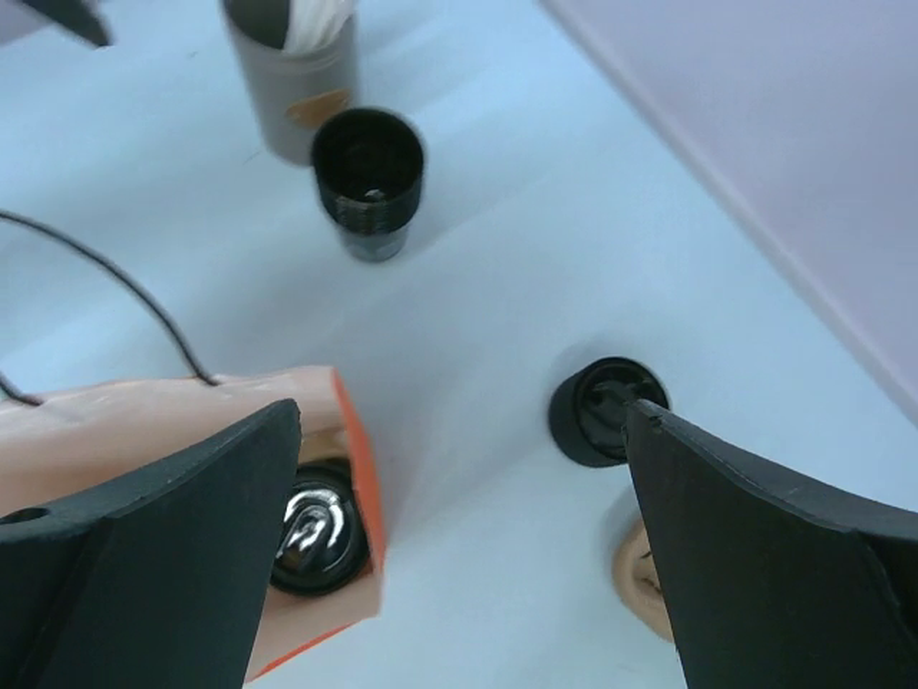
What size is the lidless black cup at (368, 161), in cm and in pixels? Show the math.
True size: about 13.6 cm
Endpoints: (356, 108), (391, 257)
Apparent size = sqrt((391 - 356)^2 + (257 - 108)^2) = 153 px
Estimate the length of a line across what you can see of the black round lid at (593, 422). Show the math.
True size: about 10.1 cm
Endpoints: (567, 456), (639, 364)
Apparent size = sqrt((639 - 567)^2 + (456 - 364)^2) = 117 px
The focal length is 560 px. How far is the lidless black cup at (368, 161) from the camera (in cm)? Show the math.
Depth = focal length * true size / apparent size = 560 * 13.6 / 153 = 49.8 cm
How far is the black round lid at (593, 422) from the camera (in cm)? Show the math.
Depth = focal length * true size / apparent size = 560 * 10.1 / 117 = 48.3 cm
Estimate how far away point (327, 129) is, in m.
0.441
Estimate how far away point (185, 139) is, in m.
0.566
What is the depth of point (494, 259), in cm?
57.3
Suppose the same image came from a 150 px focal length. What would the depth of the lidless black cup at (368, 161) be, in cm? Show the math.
Depth = focal length * true size / apparent size = 150 * 13.6 / 153 = 13.3 cm
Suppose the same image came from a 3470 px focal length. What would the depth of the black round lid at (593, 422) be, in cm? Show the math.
Depth = focal length * true size / apparent size = 3470 * 10.1 / 117 = 299.5 cm
